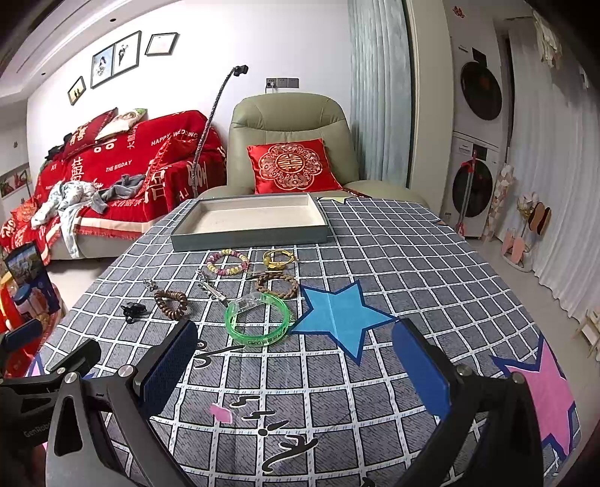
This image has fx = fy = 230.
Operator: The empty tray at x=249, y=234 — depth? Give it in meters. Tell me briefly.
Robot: The depth is 0.39 meters.
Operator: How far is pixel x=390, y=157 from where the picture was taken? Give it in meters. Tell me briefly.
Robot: Its depth is about 1.08 meters.
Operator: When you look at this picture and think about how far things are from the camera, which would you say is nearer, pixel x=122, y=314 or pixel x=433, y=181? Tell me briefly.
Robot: Should be pixel x=122, y=314.
